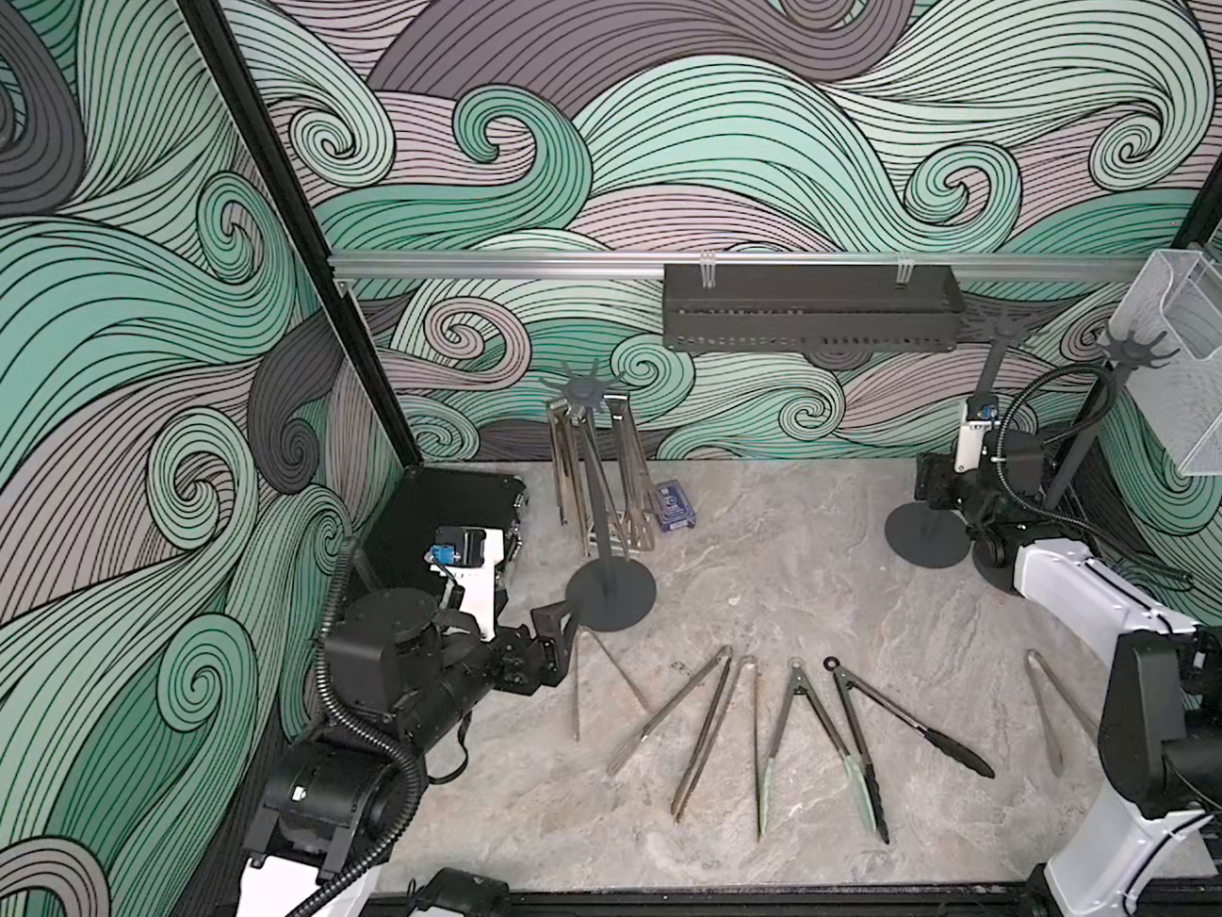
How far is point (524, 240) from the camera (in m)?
0.95
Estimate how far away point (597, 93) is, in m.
0.83
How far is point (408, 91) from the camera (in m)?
0.82
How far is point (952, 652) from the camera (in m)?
0.99
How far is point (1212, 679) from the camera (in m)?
0.53
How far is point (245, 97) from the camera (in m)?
0.80
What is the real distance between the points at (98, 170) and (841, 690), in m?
0.98
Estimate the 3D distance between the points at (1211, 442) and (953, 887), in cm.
59.7
